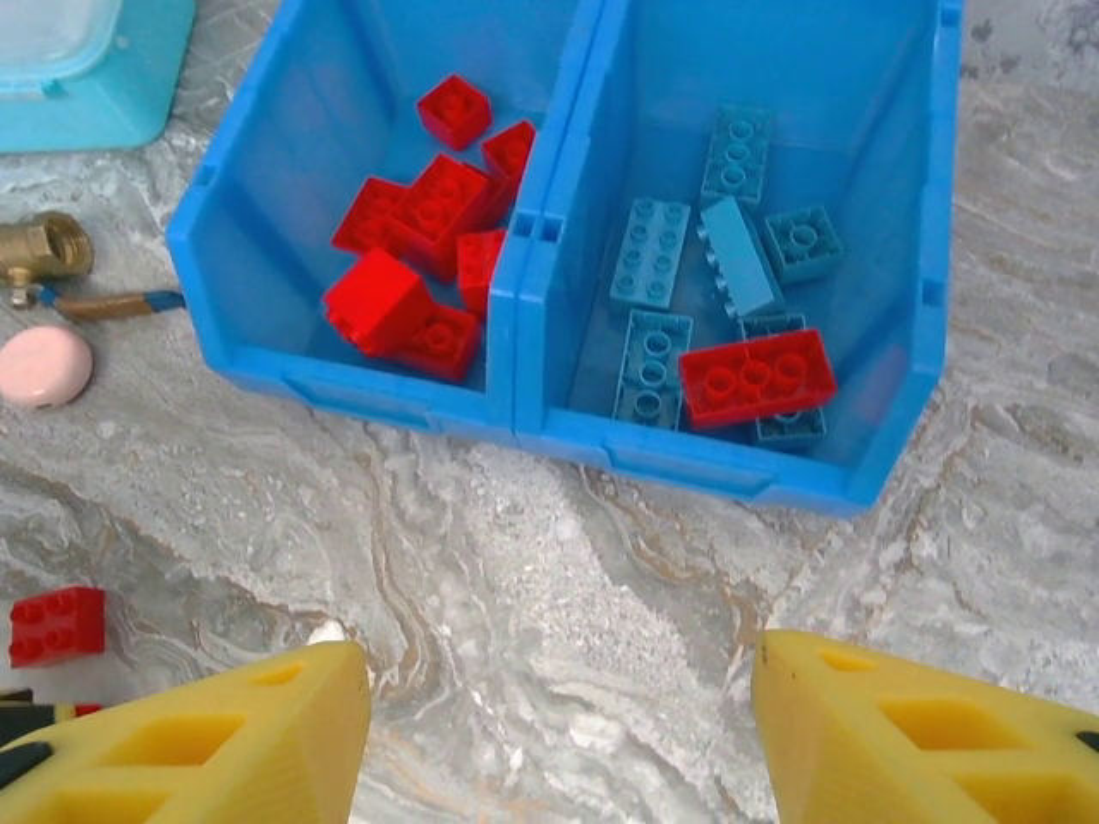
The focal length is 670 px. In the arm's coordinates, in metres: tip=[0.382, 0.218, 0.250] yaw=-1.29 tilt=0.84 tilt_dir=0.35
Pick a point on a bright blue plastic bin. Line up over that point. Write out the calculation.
Bright blue plastic bin: at (540, 248)
Going straight down, the gripper lands at: (601, 685)
Gap right in the image ≈ -0.013 m
Gap up in the image ≈ 0.155 m
Image right, in the arm's axes = (cos(yaw), sin(yaw)) = (cos(-1.29), sin(-1.29)) = (0.277, -0.961)
Image up, in the arm's axes = (-sin(yaw), cos(yaw)) = (0.961, 0.277)
Move = gap right × image right + gap up × image up = -0.013 × (0.277, -0.961) + 0.155 × (0.961, 0.277) = (0.145, 0.055) m
Goal = tip + move = (0.382, 0.218) + (0.145, 0.055) = (0.527, 0.273) m
Distance to move = √(0.145² + 0.055²) = 0.155 m
Lined up before the move (within 0.02 m)? 0.155 ≥ 0.02, so no
